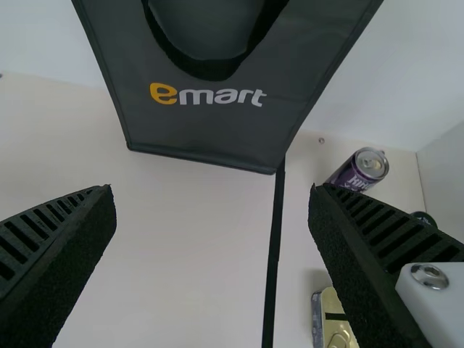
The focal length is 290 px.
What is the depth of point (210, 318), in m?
0.44
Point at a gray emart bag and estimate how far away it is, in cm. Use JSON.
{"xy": [233, 54], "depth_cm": 29.6}
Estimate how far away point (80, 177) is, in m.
0.51
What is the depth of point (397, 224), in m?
0.08
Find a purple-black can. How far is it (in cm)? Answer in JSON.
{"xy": [366, 167], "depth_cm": 42.4}
